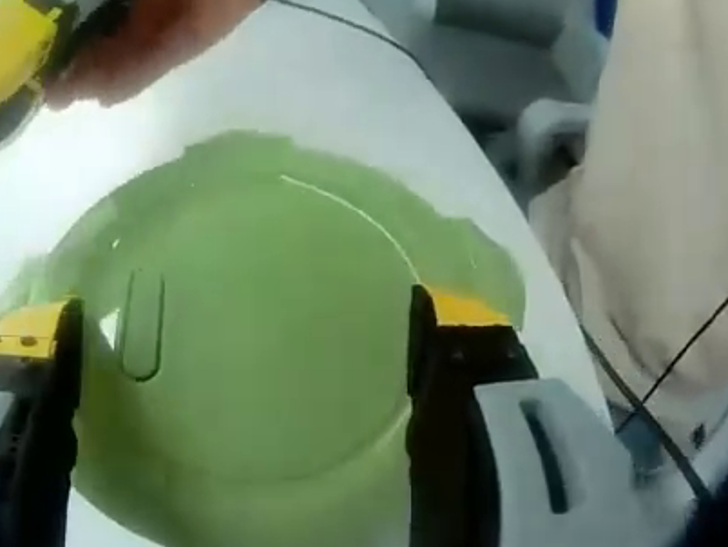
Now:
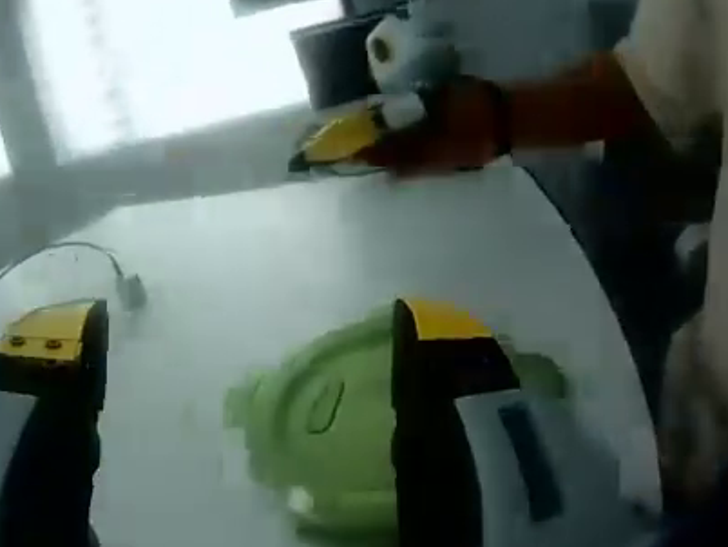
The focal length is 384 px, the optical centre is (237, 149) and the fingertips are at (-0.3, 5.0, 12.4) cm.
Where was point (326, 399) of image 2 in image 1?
[137, 313]
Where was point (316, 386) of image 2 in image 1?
[116, 285]
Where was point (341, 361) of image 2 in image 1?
[144, 241]
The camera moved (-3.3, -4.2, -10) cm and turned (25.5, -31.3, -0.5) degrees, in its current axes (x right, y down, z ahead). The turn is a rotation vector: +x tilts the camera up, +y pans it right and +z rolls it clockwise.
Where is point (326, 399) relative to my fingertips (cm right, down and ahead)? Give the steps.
Match in image 1: (137, 313)
Lens distortion: too large to triangulate
Depth ≈ 19.6 cm
Right of the camera ≈ 5.6 cm
Down from the camera ≈ 15.5 cm
Offset = (right, down, depth) - fingertips = (5.6, 15.5, 19.6) - (-0.3, 5.0, 12.4) = (5.9, 10.5, 7.2) cm
If I closed now, would that point be between the fingertips? no
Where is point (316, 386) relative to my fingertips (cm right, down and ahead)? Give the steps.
Match in image 1: (116, 285)
Lens distortion: too large to triangulate
Depth ≈ 20.9 cm
Right of the camera ≈ 5.1 cm
Down from the camera ≈ 15.3 cm
Offset = (right, down, depth) - fingertips = (5.1, 15.3, 20.9) - (-0.3, 5.0, 12.4) = (5.4, 10.3, 8.5) cm
If I closed now, would that point be between the fingertips? no
